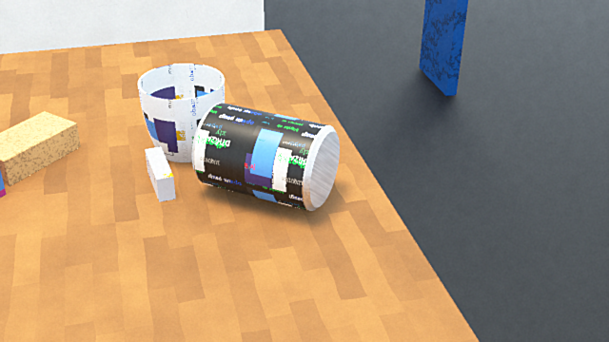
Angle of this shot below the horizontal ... 32°
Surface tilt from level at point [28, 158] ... 90°
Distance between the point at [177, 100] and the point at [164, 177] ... 7 centimeters
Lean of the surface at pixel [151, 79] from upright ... 1°
